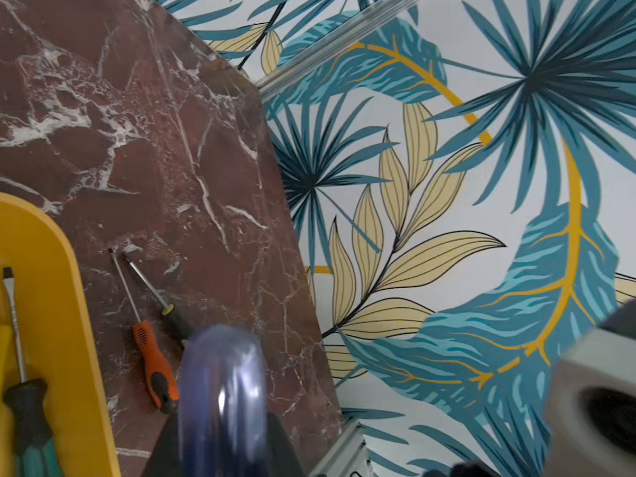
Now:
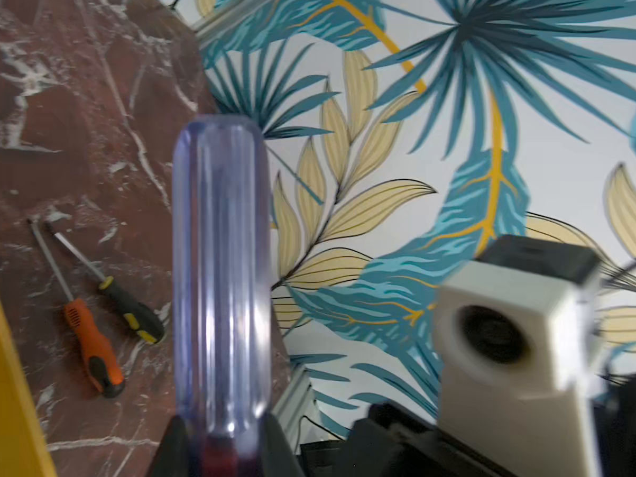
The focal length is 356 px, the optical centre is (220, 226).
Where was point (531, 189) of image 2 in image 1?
[618, 248]
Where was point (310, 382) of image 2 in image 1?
[363, 439]
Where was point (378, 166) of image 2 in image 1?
[440, 216]
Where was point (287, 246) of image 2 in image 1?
[342, 292]
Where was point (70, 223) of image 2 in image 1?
[141, 255]
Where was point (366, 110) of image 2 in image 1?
[427, 160]
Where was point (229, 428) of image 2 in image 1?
moved
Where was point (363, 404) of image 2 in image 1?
[423, 471]
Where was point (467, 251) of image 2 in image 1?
[542, 312]
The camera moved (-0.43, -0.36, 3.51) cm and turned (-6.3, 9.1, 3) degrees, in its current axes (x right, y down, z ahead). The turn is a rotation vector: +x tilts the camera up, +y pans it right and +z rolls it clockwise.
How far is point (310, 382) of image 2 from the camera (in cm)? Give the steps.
Same point in image 1: (363, 439)
Lens distortion: small, but non-square pixels can throw off triangulation
Depth: about 75.6 cm
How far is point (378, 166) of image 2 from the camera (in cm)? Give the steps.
Same point in image 1: (440, 216)
Lens distortion: small
Corrected for the turn = (440, 216) rotated by (6.3, -9.1, -3) degrees = (368, 169)
Shift in x = 368 - 378 = -10 px
Pixels from centre = 368 - 220 = 148 px
Depth = (focal length * move right - pixels from centre * move ahead) / shift = (356 * (-0.43) - 148 * 3.51) / (-10) = (-153.08 - 519.48) / (-10) = -672.56 / (-10) = 67.3 cm
